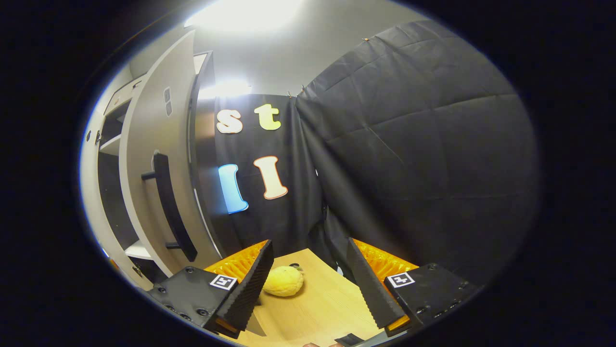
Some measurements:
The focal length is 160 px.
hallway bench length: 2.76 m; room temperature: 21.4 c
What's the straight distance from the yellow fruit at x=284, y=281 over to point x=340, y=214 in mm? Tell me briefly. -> 621 mm
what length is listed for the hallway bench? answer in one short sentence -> the hallway bench is listed as 2.76 m long.
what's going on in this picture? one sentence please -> a fisheye view from a gripper shows its two fingers over a wooden surface with a rounded yellow object on it, with black fabric, colorful letters and a pale cabinet behind.
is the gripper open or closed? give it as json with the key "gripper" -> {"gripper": "open"}
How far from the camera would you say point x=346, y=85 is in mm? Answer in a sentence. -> I'd estimate 723 mm.
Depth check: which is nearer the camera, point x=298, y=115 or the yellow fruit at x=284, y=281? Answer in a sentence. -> It looks like the yellow fruit at x=284, y=281 is nearer.
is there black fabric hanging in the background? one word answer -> yes
